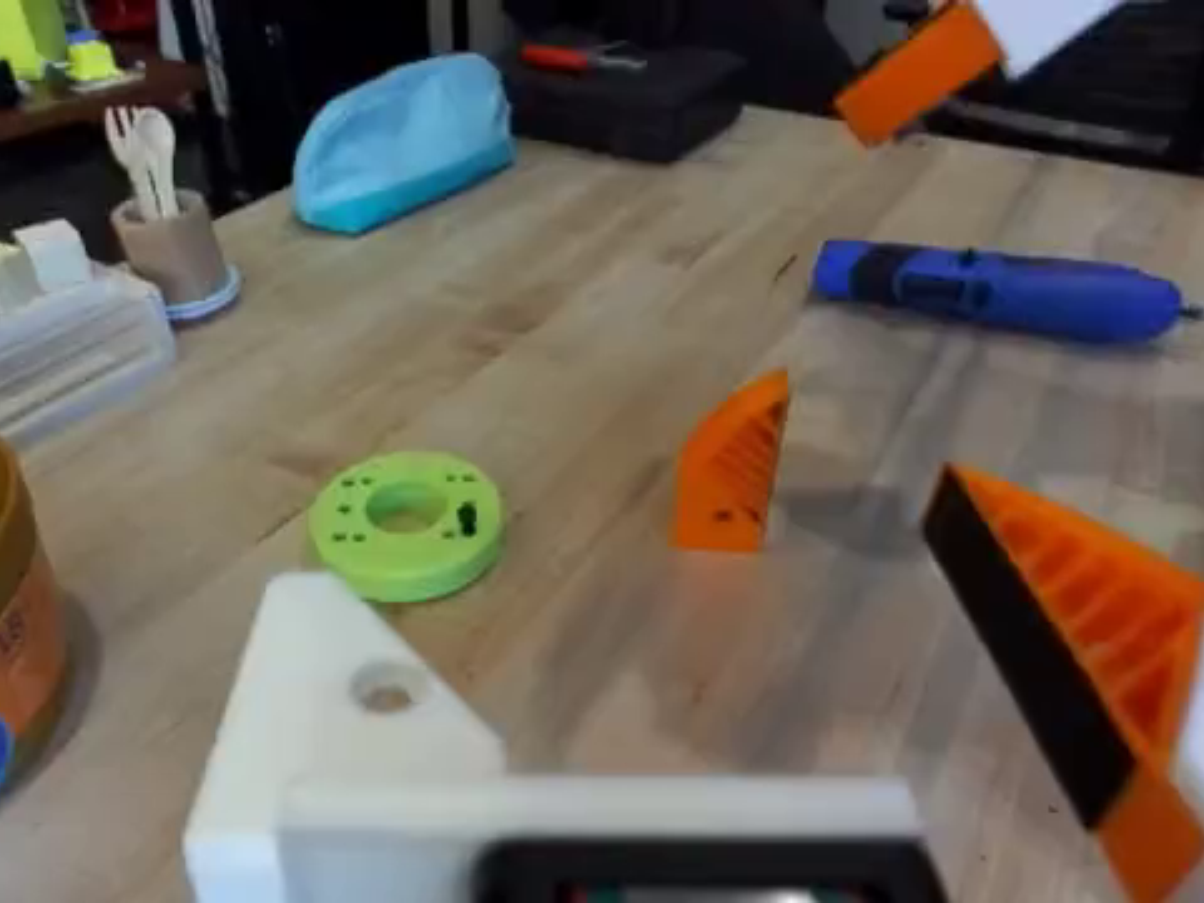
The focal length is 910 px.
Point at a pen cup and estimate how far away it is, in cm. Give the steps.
Pixel: (169, 247)
Edge pixels: (129, 263), (212, 233)
Apparent size = sqrt((212 - 129)^2 + (263 - 233)^2) = 88 px
Physical size ≈ 5.4 cm
Distance = focal length * physical size / apparent size = 910 * 5.4 / 88 = 55.8 cm
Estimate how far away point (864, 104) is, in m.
0.32
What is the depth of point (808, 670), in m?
0.36
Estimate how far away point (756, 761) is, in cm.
33.1
